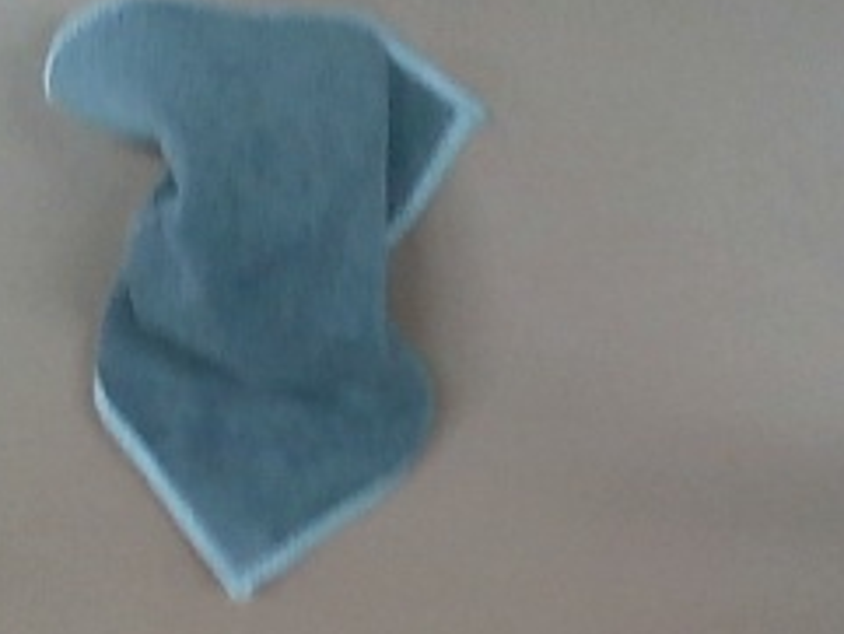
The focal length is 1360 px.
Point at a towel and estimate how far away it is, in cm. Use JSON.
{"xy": [225, 281], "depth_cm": 40.4}
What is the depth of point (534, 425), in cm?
49.5
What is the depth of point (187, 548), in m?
0.505
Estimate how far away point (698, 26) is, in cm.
46.6
